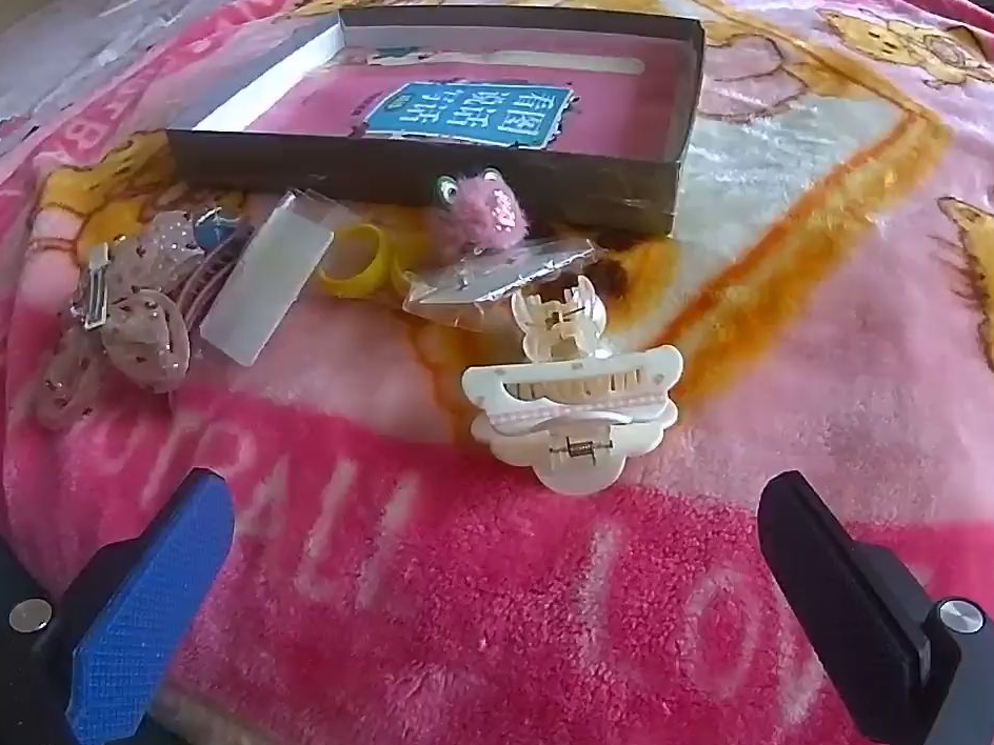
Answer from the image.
The pink fuzzy frog clip seen at column 481, row 218 has a width of 3.4 cm.
The direct distance between the pink fleece blanket seen at column 932, row 288 and the shallow dark box seen at column 563, row 188 works out to 18.2 cm.
The image puts the shallow dark box seen at column 563, row 188 at a depth of 29.6 cm.
